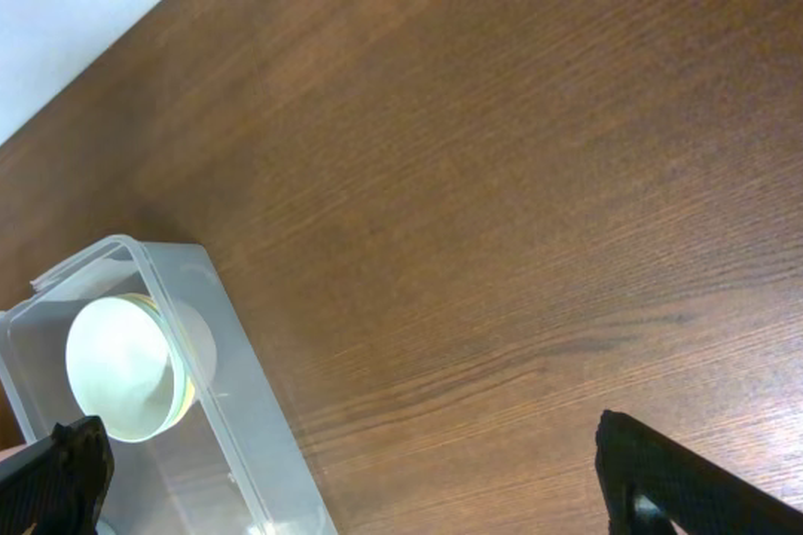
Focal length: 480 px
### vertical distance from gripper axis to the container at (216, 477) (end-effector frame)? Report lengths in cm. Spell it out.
Down: thirty centimetres

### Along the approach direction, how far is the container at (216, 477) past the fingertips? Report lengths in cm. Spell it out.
Twenty-six centimetres

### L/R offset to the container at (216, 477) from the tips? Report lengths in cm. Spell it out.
Left: twelve centimetres

